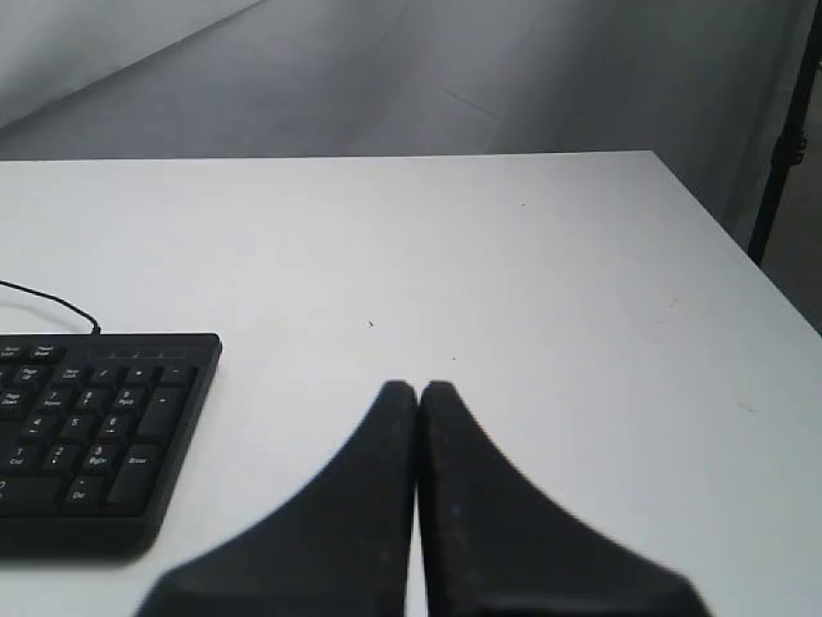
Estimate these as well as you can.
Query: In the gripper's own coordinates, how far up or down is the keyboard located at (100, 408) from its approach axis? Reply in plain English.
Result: Move 4.2 inches down.
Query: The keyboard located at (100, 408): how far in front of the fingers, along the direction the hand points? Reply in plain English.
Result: 7.6 inches along the approach axis.
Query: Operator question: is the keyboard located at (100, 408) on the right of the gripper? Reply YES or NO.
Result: NO
